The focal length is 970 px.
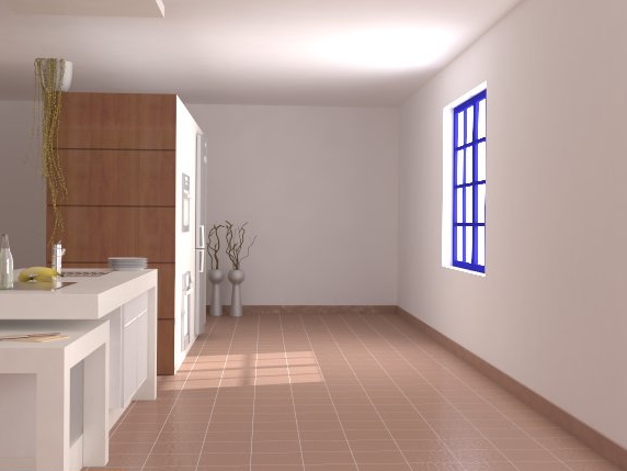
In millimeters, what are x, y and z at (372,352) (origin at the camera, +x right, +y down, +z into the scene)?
(496, 990, 8199)

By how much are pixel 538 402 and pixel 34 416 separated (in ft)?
9.75

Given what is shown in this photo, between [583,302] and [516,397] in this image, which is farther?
[516,397]

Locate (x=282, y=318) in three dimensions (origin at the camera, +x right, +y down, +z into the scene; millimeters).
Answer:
(-352, 946, 11071)

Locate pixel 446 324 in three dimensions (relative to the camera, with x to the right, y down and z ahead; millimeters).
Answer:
(1179, 785, 8564)

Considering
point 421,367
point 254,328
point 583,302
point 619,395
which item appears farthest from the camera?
point 254,328

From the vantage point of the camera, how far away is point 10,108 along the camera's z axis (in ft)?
37.9

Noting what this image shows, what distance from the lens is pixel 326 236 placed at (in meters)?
11.7

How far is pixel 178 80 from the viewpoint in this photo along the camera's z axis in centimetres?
974

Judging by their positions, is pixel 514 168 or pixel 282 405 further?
pixel 514 168

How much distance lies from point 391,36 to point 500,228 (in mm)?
1744

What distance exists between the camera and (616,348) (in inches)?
174

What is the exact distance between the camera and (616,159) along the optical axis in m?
4.42

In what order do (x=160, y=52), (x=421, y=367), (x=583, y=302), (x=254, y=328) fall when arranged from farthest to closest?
(x=254, y=328), (x=160, y=52), (x=421, y=367), (x=583, y=302)

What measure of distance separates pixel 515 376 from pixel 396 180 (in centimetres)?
580

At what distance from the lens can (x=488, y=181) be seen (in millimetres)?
6993

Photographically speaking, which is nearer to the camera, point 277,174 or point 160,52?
point 160,52

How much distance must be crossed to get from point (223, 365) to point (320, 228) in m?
4.46

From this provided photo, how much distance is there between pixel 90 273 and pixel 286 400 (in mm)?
1431

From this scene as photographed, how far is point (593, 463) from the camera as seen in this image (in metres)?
4.42

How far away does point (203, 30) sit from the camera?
23.5 feet

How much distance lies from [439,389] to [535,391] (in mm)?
835

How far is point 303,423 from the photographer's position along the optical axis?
5.32 metres
